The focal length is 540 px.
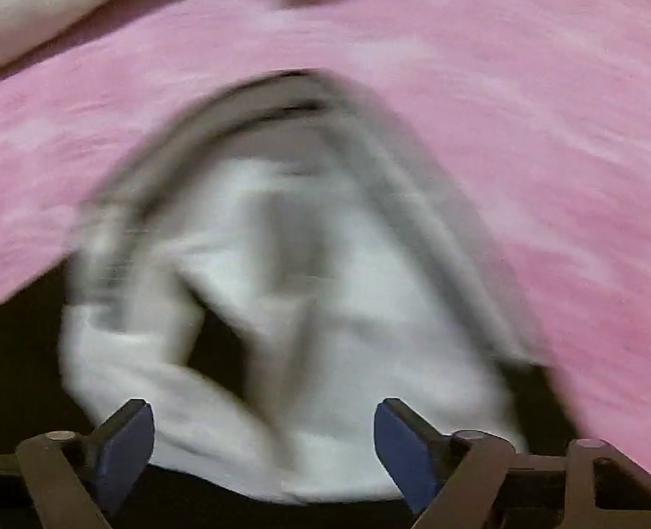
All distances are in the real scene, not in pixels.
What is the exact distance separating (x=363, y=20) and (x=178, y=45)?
0.186 m

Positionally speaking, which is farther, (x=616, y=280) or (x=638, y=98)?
(x=638, y=98)

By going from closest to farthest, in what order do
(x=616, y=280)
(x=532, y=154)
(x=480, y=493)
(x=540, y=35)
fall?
(x=480, y=493)
(x=616, y=280)
(x=532, y=154)
(x=540, y=35)

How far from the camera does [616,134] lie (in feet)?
1.246

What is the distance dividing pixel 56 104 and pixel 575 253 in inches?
18.68

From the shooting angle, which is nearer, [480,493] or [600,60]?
[480,493]

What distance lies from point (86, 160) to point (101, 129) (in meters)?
0.039

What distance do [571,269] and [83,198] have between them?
0.363 meters

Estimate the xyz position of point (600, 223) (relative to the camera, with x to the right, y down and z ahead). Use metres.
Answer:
(0.192, -0.028, 0.338)

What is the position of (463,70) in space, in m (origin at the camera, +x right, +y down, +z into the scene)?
(0.123, -0.166, 0.434)

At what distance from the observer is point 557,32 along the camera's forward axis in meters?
0.454

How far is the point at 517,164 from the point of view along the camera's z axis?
37.3 centimetres

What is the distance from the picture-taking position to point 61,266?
1.154ft

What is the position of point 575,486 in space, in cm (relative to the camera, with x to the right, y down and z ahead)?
(4.1, 3.4, 7.4)

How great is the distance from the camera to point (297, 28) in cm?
48.7

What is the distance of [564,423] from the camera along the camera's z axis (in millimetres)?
263

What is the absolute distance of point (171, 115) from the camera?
0.435m

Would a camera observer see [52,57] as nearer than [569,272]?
No

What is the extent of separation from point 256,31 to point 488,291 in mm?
340

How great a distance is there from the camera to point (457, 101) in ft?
1.357

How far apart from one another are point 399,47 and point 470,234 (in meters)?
0.209

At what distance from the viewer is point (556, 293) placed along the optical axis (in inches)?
12.38

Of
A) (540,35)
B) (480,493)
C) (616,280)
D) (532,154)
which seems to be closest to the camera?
(480,493)
